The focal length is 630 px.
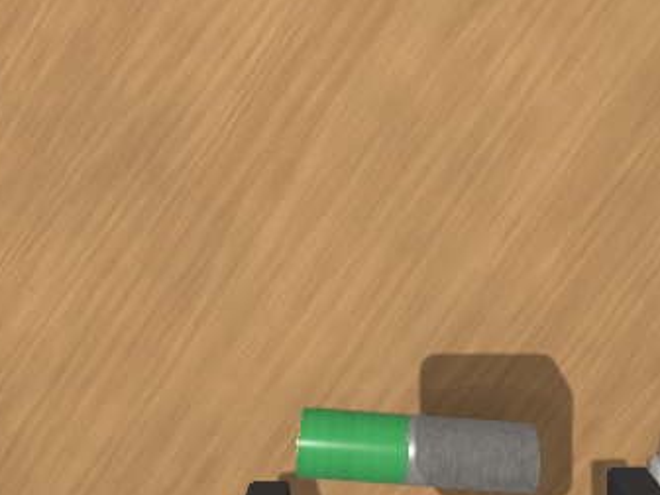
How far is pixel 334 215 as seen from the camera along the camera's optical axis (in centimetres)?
17.8

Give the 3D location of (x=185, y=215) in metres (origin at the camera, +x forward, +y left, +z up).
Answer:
(0.180, 0.040, 0.010)

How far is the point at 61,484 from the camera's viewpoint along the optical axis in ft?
0.64

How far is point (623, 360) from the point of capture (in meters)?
0.18

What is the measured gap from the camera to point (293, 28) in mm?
170

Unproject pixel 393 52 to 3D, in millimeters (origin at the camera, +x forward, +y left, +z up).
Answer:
(170, -18, 54)

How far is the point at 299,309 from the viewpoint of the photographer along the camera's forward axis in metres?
0.18

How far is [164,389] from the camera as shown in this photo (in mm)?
189

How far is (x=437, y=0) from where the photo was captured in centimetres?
16.7

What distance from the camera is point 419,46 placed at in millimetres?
169
